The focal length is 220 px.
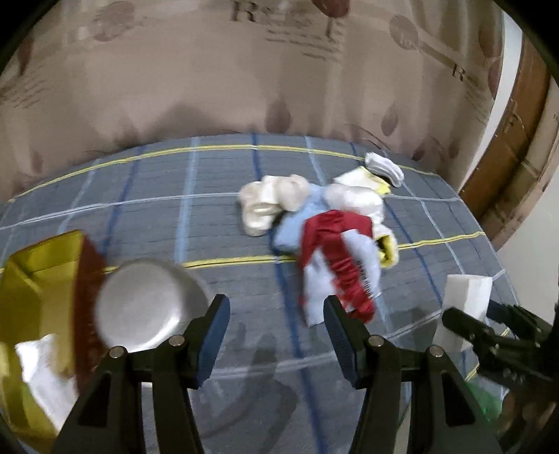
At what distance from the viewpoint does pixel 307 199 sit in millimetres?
249

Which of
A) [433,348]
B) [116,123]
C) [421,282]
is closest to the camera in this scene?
[433,348]

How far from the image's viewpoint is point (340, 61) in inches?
10.44

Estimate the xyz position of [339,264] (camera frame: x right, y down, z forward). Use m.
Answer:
(0.056, 0.021, 0.183)

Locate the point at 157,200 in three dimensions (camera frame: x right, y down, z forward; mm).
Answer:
(-158, -54, 254)

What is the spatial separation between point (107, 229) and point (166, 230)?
0.297ft

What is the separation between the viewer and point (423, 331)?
7.36 inches

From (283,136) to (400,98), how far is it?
28.9 centimetres

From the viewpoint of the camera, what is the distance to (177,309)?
14.0cm

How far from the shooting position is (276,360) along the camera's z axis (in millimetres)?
161

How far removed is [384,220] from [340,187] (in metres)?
0.116

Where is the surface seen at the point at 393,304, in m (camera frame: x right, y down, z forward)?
(0.133, 0.072, 0.208)

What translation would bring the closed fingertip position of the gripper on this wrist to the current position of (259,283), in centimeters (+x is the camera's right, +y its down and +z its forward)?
(-1.5, 0.8, 7.5)

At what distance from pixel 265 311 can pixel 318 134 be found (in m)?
0.355

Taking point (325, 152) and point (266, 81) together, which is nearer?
point (266, 81)

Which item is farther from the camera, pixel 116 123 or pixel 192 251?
pixel 116 123

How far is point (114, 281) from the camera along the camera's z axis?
0.456 feet

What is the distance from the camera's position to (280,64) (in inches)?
10.22

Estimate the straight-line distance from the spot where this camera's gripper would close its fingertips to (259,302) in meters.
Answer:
0.069

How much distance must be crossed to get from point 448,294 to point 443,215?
0.305 meters

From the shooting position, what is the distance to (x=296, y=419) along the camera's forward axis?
0.127m

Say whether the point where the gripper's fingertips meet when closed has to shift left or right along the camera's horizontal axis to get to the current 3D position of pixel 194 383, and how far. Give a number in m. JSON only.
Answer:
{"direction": "left", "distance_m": 0.029}

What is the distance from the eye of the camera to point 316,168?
346 mm

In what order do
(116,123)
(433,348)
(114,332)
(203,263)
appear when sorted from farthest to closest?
(116,123) > (203,263) > (114,332) > (433,348)

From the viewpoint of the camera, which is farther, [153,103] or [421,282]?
[153,103]

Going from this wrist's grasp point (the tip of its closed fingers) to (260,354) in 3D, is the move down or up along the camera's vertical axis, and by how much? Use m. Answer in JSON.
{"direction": "down", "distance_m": 0.062}

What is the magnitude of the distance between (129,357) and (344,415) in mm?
169
